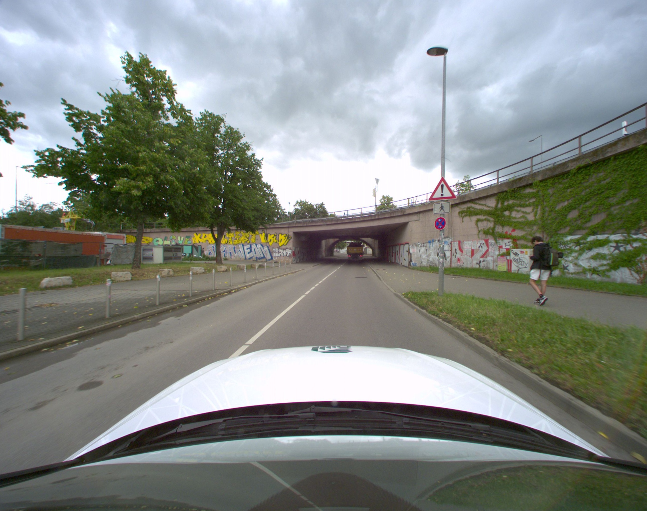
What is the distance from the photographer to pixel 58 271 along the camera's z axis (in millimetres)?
12682

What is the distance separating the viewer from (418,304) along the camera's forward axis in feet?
22.7

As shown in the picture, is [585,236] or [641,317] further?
[585,236]

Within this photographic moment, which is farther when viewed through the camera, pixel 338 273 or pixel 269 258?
pixel 269 258

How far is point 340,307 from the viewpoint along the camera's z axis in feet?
23.2

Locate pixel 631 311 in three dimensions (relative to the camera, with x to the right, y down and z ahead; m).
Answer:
(7.09, 1.33, 5.66)

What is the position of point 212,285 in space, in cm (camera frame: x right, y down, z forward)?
(-569, 153, 1194)

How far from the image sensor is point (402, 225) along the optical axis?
27065 mm

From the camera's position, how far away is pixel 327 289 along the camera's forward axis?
35.5ft

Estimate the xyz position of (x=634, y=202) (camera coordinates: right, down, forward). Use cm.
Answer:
(1198, -199, 946)

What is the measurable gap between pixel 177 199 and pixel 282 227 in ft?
72.2

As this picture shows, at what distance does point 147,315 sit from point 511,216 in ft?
60.8

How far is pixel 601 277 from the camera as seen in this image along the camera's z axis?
10.6 meters

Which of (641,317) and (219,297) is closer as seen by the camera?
(641,317)

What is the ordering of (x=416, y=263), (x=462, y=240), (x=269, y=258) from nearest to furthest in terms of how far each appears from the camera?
(x=462, y=240), (x=416, y=263), (x=269, y=258)

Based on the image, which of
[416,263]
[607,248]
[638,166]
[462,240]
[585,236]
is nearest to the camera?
[638,166]

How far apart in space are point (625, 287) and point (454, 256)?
10872 mm

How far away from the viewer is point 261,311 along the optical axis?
6.82 metres

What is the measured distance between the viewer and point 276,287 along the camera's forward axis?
11961mm

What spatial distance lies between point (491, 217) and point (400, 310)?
44.8 ft

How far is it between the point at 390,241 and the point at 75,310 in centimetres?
3398

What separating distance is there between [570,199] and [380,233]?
29.7m

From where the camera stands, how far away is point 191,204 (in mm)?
15064
